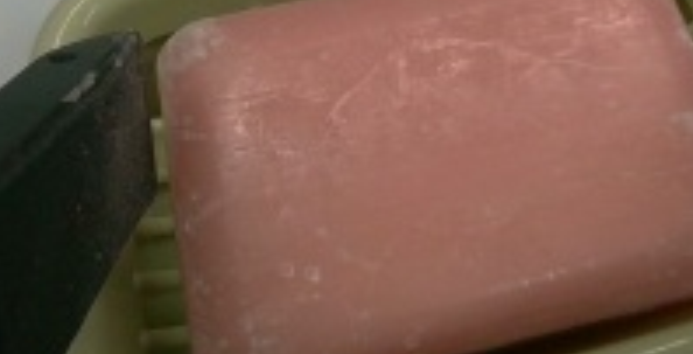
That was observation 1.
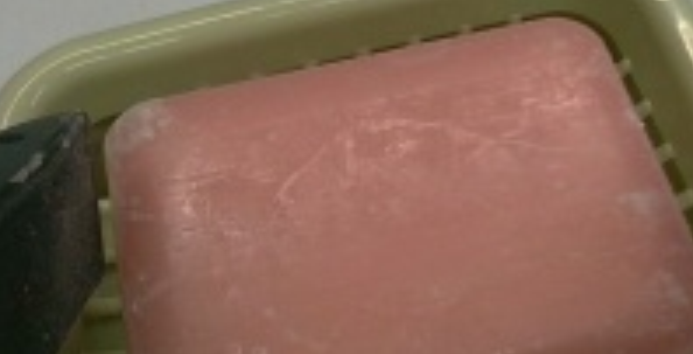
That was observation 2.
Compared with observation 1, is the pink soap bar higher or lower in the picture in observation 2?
lower
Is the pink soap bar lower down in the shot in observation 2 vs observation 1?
yes
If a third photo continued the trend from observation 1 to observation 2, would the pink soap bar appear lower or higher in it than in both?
lower
